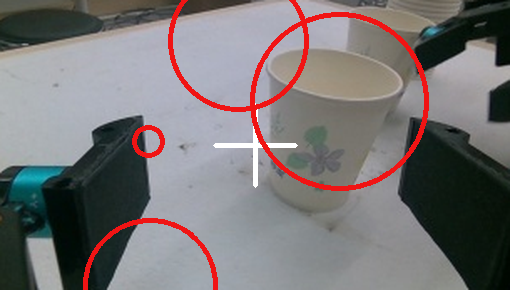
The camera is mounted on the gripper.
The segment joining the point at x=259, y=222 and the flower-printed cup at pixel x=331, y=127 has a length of 2.8 in.
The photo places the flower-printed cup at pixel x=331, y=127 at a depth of 7.3 in.
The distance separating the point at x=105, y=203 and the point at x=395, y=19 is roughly 13.0 in.
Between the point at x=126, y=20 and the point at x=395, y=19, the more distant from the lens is the point at x=126, y=20.
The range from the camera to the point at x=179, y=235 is 7.9 in.
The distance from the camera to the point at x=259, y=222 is 8.4 in.
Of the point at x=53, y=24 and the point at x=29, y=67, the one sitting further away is the point at x=53, y=24.
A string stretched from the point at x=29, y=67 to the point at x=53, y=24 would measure 34.1 in.
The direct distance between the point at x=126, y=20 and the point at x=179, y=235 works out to 101.4 in.
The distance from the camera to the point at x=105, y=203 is 3.1 in.
